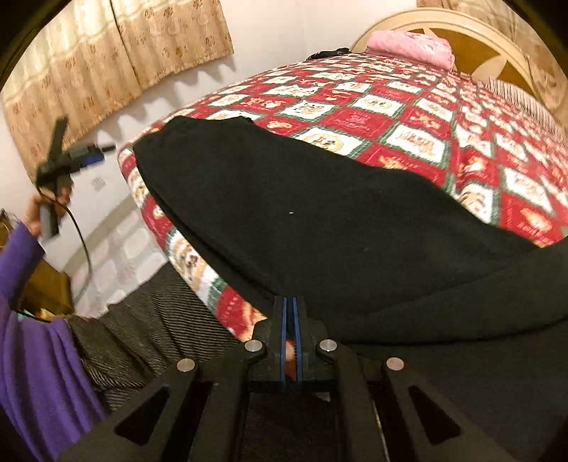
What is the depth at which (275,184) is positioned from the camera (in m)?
0.182

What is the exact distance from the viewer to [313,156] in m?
0.192

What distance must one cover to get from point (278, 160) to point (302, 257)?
10.8 cm

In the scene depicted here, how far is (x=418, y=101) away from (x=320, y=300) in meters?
0.444

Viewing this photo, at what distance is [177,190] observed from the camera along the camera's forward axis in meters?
0.204

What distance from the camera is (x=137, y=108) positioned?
88.0 centimetres

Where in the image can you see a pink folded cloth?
[412,46]

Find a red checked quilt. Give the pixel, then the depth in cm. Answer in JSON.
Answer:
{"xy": [408, 117], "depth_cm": 26.7}

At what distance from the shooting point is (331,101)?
0.331 metres

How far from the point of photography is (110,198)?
1024mm

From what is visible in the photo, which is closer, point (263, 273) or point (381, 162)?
point (263, 273)

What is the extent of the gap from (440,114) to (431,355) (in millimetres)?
407

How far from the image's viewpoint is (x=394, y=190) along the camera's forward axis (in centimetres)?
14.9

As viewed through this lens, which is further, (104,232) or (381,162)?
(104,232)

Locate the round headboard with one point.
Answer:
(490,39)

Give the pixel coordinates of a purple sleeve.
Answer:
(21, 270)

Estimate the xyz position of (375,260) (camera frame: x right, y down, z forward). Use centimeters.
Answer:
(5.5, 0.9, 12.8)

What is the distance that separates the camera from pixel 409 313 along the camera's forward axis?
104 millimetres

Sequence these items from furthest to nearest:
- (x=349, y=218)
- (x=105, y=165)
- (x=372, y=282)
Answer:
(x=105, y=165)
(x=349, y=218)
(x=372, y=282)

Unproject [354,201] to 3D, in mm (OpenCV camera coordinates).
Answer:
(50, -32, 156)

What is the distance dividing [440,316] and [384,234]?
66 millimetres
